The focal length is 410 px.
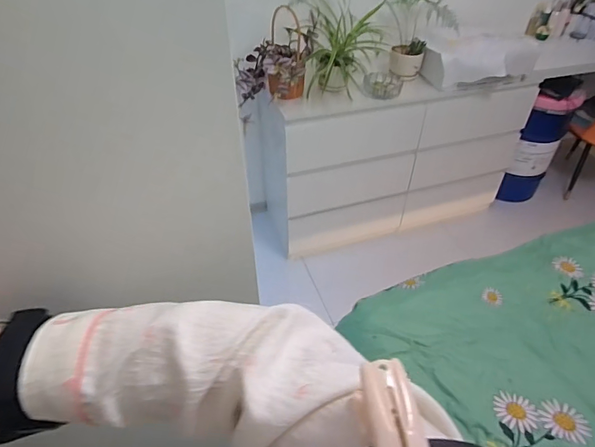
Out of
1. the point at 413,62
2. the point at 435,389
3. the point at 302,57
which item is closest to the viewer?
the point at 435,389

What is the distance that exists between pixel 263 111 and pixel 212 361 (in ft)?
5.237

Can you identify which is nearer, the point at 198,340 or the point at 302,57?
the point at 198,340

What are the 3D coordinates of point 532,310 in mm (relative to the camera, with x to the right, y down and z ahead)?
(645, 238, 1072)

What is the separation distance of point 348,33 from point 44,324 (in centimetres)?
138.1

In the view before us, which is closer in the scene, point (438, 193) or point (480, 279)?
point (480, 279)

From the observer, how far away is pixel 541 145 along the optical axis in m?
1.894

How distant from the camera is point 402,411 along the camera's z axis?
187mm

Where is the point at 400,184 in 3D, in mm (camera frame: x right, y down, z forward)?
(469, -178, 1821)

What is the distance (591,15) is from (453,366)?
73.04 inches

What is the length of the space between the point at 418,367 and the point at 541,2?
1769mm

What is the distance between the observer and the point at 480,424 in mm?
863

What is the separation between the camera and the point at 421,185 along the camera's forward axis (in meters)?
1.839

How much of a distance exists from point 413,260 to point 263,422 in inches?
65.24

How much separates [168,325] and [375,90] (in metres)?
1.420

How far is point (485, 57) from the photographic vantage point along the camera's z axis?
1.492 meters

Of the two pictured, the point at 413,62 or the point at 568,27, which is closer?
the point at 413,62

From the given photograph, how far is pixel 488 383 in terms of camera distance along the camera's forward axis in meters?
0.925

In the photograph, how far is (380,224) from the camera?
1939 mm

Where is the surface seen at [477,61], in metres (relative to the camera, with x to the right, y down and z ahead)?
(0.678, -0.609, 1.489)

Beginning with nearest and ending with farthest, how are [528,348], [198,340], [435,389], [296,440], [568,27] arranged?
[296,440]
[198,340]
[435,389]
[528,348]
[568,27]

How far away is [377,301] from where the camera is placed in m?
1.105

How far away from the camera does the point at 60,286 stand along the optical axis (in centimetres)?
34.4
